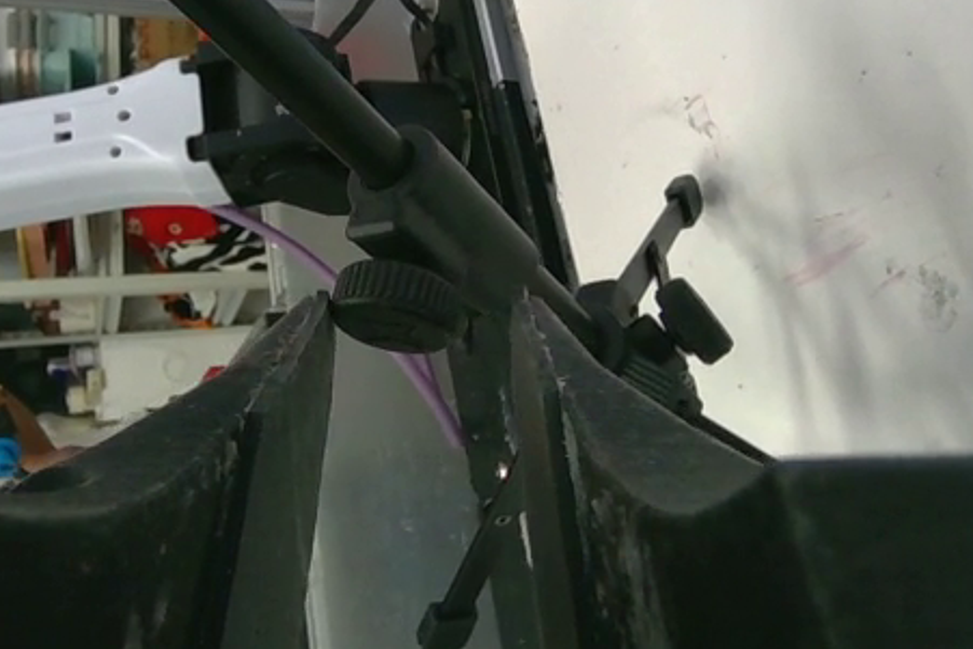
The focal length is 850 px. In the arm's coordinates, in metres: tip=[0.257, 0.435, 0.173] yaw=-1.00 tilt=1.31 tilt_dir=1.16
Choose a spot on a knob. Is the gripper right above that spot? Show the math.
Knob: pixel (391, 305)
Spot straight below the gripper: (424, 312)
Error right in the picture ~ 0.008 m, after correcting for the viewing angle (in raw pixels, the point is left of the landing spot)
Error up in the picture ~ 0.002 m
Picture right, in the arm's axes = (cos(yaw), sin(yaw)) = (cos(-1.00), sin(-1.00)) = (0.540, -0.841)
Picture up, in the arm's axes = (-sin(yaw), cos(yaw)) = (0.841, 0.540)
Move = error right * picture right + error up * picture up = 0.008 * (0.540, -0.841) + 0.002 * (0.841, 0.540) = (0.006, -0.006) m
Goal = tip + move = (0.257, 0.435) + (0.006, -0.006) = (0.263, 0.429) m
Distance to move = sqrt(0.006**2 + (-0.006)**2) = 0.008 m
Lined up (within 0.02 m)? 0.008 < 0.02, so yes
